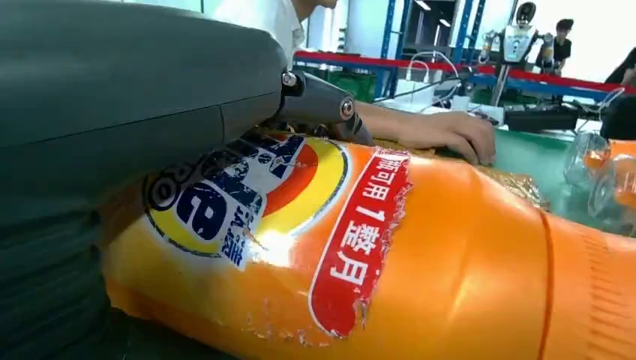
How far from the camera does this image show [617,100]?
0.571 meters

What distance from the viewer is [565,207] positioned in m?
0.303
